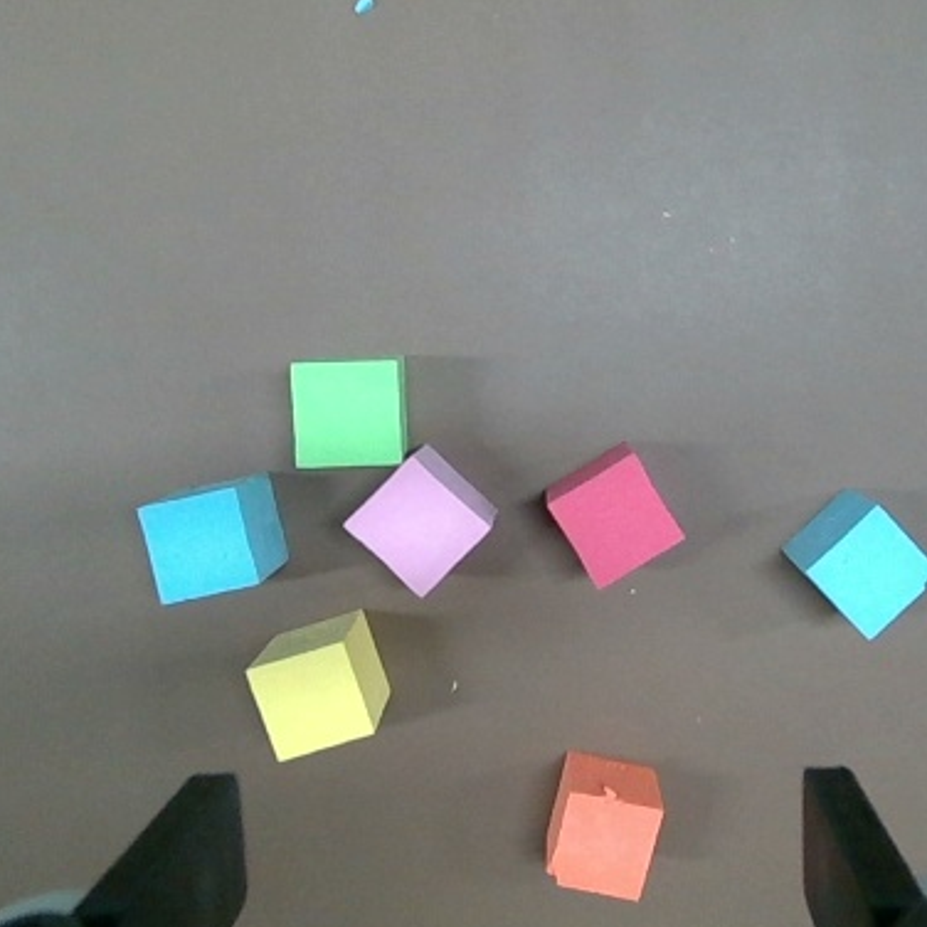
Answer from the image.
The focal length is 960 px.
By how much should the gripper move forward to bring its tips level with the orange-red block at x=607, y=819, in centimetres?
about 38.8 centimetres
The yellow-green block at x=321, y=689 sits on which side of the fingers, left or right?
left
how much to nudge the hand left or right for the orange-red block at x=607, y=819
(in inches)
right: 1.0 inches
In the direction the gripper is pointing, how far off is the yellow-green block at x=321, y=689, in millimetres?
about 378 millimetres
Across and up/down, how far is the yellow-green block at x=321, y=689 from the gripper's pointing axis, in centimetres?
left: 14.0 centimetres / down: 13.2 centimetres
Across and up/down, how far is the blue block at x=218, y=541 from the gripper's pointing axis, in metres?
left: 0.196 metres / down: 0.044 metres
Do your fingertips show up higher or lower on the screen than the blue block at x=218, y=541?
lower
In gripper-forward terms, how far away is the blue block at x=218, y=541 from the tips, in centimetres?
about 37.7 centimetres
